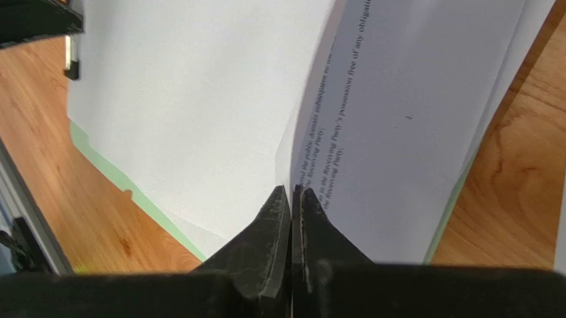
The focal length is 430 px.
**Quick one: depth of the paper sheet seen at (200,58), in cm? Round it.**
24 cm

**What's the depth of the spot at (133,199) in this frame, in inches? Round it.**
13 in

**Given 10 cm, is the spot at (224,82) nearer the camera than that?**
no

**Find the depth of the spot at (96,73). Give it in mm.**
325 mm

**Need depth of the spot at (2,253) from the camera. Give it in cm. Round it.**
61 cm

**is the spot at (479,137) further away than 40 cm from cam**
no

